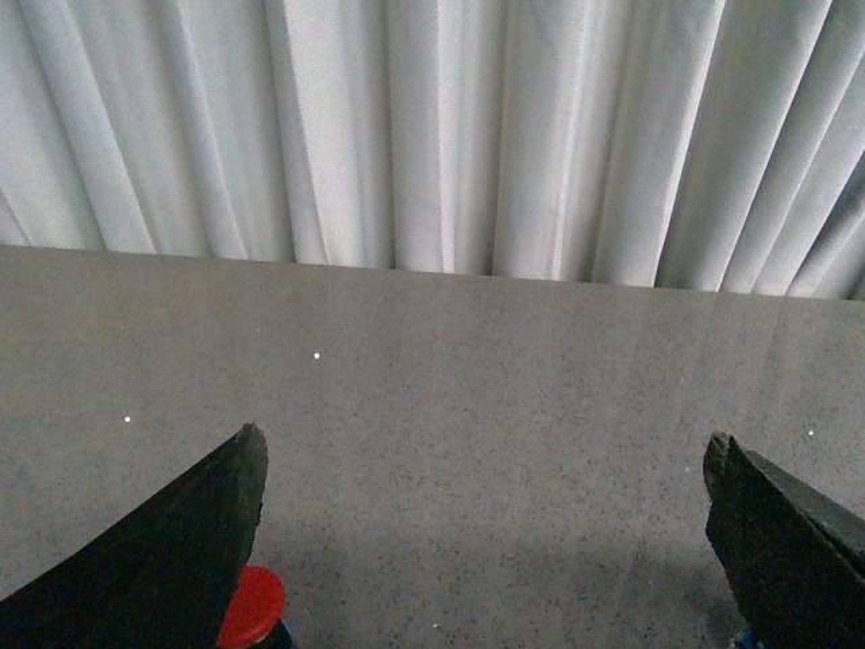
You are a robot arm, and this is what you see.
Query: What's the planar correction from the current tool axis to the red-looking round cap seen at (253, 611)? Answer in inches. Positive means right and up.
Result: -3.6, -6.5
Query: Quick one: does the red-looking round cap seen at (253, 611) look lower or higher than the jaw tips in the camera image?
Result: lower
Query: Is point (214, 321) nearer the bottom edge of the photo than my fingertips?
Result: no
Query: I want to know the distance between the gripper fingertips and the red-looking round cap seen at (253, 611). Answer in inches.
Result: 7.9
